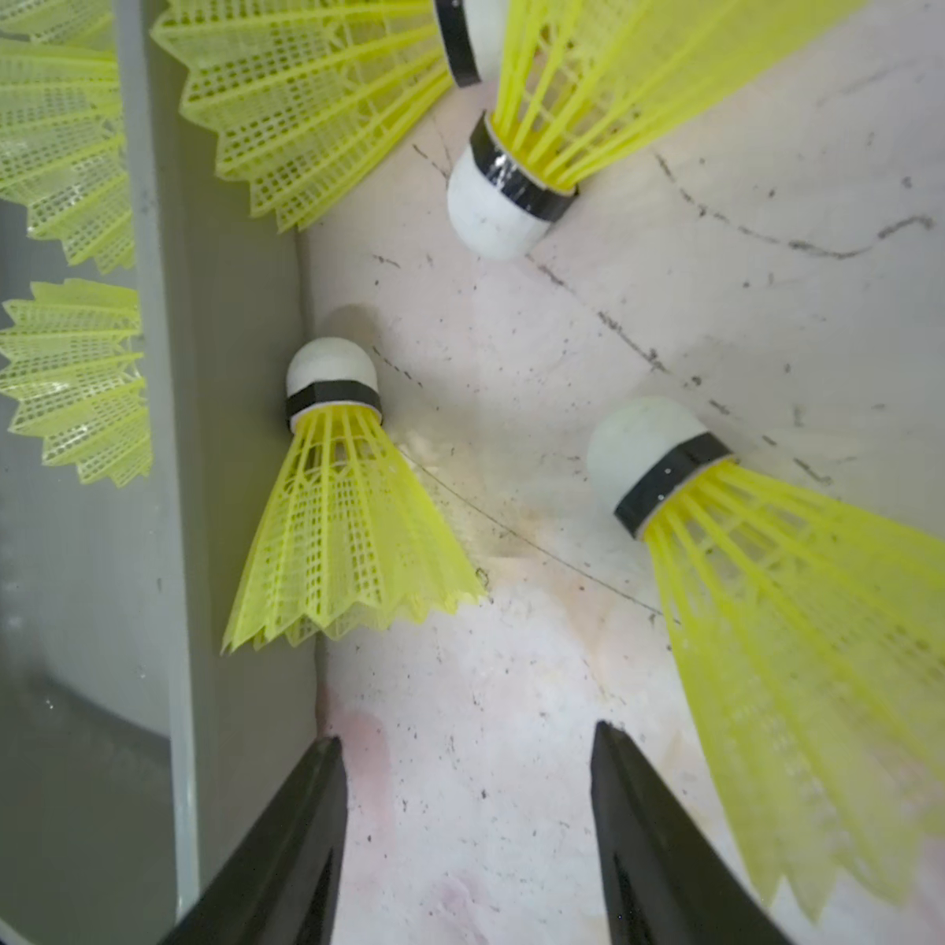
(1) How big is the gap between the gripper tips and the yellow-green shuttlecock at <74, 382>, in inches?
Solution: ~6 in.
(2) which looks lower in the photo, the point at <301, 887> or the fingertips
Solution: The point at <301, 887>.
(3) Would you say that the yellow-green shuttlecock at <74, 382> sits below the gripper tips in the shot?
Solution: No.
